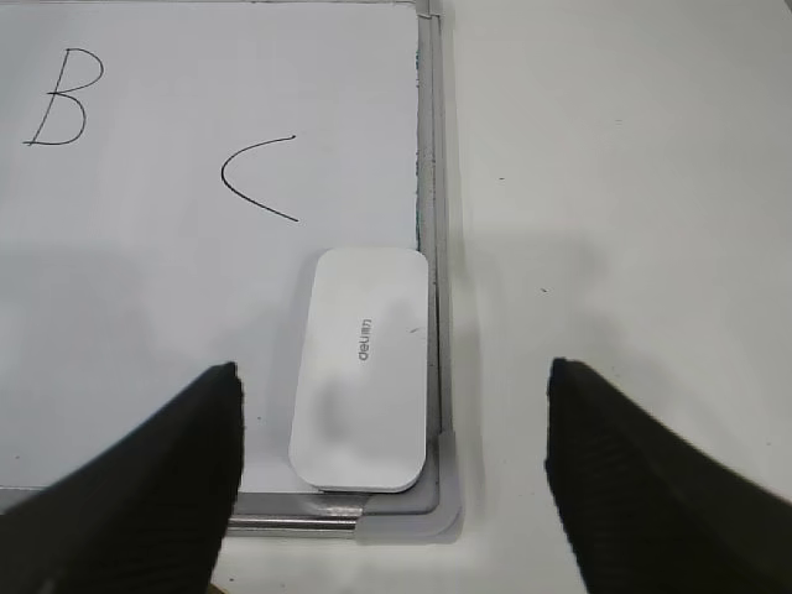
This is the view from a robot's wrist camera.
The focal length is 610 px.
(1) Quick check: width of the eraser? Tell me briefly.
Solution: 61 millimeters or so.
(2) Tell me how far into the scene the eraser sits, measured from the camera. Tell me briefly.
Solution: It's roughly 293 millimeters from the lens.
